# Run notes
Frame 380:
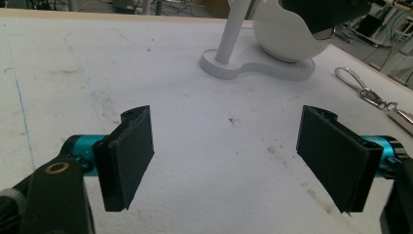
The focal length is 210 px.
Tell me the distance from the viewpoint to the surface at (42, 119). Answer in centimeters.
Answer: approximately 16.9 cm
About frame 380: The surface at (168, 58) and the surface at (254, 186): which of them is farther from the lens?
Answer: the surface at (168, 58)
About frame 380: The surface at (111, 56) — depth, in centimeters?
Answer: approximately 25.9 cm
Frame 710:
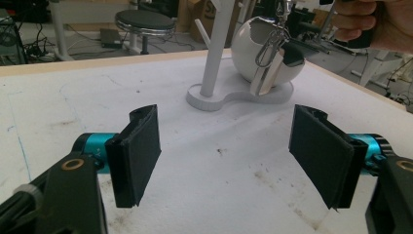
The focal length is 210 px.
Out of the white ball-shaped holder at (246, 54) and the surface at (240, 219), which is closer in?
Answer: the surface at (240, 219)
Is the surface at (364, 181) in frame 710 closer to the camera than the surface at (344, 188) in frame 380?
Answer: no
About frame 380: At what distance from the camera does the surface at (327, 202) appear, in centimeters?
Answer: approximately 18.7 cm
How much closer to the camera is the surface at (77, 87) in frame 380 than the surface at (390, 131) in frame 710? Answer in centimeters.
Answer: 18.2 cm
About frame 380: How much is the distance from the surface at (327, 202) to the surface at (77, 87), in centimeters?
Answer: approximately 25.7 cm
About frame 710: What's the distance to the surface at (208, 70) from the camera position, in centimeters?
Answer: approximately 30.5 cm
